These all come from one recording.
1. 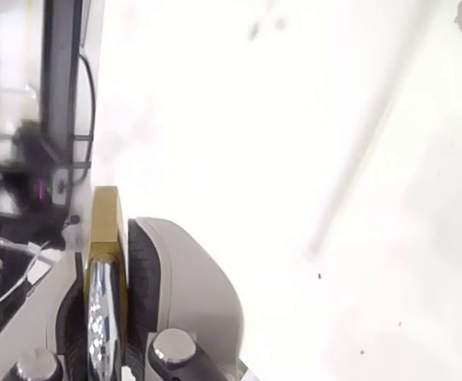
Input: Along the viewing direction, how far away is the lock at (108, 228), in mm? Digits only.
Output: 104
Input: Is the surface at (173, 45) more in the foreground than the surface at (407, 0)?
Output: nope
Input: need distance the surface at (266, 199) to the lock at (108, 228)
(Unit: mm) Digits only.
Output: 206
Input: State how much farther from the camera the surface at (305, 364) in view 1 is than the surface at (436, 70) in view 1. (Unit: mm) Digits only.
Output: 55
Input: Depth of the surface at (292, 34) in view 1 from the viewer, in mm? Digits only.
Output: 283
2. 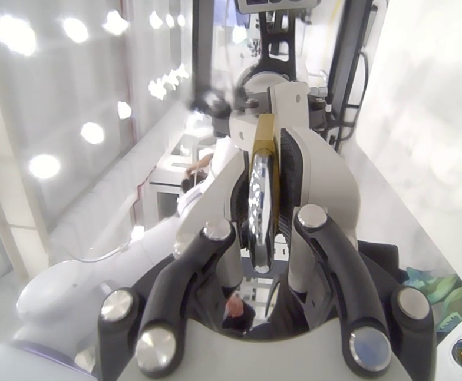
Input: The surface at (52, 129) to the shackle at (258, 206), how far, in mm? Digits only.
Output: 4738
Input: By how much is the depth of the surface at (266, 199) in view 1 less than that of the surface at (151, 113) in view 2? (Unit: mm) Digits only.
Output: 5308
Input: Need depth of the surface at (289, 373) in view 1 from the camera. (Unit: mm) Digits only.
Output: 286
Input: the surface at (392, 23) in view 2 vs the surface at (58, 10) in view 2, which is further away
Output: surface at (58, 10) in view 2
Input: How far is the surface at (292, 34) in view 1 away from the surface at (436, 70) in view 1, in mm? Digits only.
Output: 93
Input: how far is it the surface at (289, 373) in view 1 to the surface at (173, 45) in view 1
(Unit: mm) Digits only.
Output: 288
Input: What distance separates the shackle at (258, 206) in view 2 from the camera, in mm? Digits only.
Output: 95
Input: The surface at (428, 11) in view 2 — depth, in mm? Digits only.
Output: 271
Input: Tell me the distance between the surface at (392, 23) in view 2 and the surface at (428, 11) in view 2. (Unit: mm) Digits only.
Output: 98
